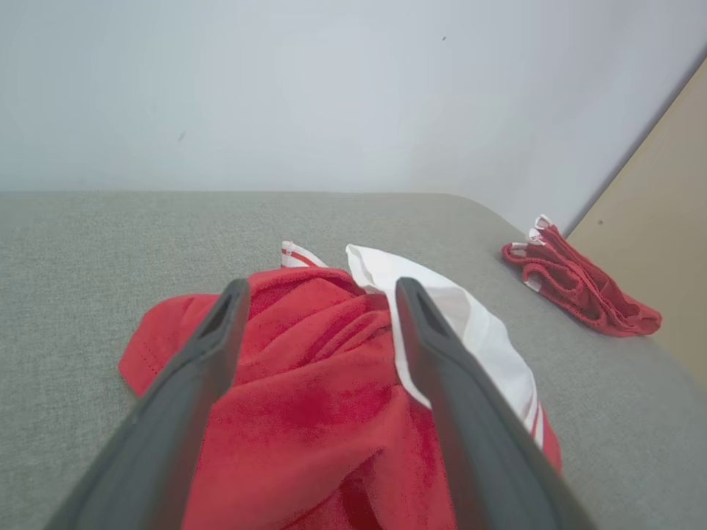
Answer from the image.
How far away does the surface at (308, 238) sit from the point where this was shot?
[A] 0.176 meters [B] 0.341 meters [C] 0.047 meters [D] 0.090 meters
[B]

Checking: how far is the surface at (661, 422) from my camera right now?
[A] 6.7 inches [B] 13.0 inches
[B]

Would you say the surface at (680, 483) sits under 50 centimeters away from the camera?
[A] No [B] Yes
[B]

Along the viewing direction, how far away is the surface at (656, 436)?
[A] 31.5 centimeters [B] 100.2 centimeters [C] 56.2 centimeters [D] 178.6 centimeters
[A]

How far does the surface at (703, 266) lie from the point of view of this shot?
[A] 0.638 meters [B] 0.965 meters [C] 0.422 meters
[B]

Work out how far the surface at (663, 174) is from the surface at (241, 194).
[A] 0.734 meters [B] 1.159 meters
[B]

